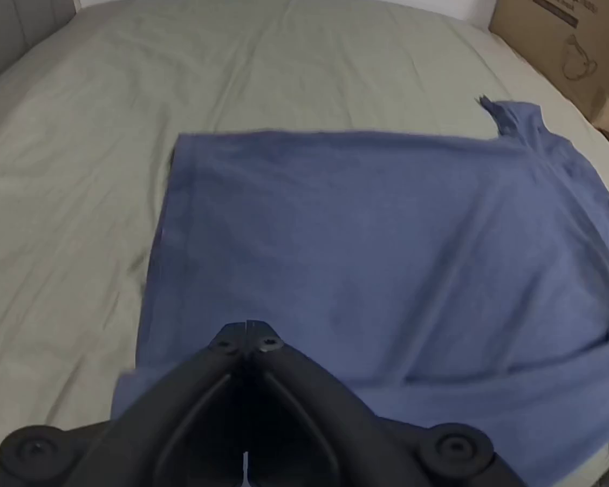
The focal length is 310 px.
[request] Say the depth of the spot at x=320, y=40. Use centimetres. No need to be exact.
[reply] It's roughly 48cm from the lens.
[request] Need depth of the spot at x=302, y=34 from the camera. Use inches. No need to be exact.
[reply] About 19in.
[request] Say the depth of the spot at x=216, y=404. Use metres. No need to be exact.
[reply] Approximately 0.08m.
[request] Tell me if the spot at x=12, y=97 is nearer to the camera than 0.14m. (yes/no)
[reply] No.
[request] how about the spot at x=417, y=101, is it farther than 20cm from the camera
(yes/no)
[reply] Yes.
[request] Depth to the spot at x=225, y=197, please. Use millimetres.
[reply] Approximately 248mm.
